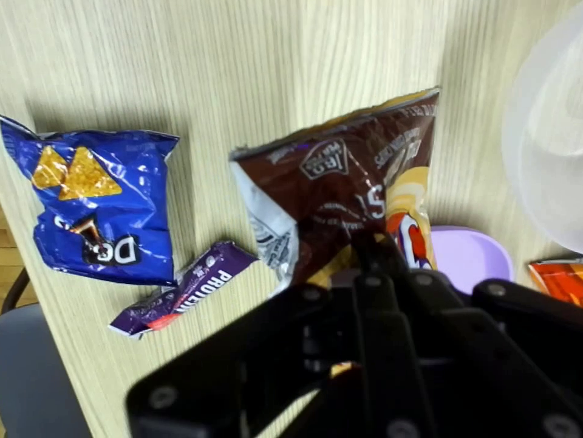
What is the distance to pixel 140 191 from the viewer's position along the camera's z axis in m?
0.339

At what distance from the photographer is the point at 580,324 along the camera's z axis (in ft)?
0.347

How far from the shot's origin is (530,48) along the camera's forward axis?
1.102ft

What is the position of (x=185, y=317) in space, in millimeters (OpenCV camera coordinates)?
(-107, 99, 451)

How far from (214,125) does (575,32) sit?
0.858 feet

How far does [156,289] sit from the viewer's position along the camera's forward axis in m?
0.430

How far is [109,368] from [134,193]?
24.4 cm

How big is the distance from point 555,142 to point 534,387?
0.347 m

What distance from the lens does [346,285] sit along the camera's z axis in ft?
0.456

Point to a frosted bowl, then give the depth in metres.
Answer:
(531, 183), 0.346 metres

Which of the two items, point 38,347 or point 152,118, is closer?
point 152,118

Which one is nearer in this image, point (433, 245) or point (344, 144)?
point (344, 144)

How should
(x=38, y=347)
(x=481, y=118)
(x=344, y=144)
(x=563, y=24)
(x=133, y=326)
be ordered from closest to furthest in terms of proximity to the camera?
(x=344, y=144) < (x=563, y=24) < (x=481, y=118) < (x=133, y=326) < (x=38, y=347)

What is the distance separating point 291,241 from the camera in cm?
15.3

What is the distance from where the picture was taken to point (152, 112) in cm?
35.3

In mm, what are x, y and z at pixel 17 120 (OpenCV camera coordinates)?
(-217, -78, 353)

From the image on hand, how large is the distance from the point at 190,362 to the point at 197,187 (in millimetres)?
300

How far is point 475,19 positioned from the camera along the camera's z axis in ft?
1.067
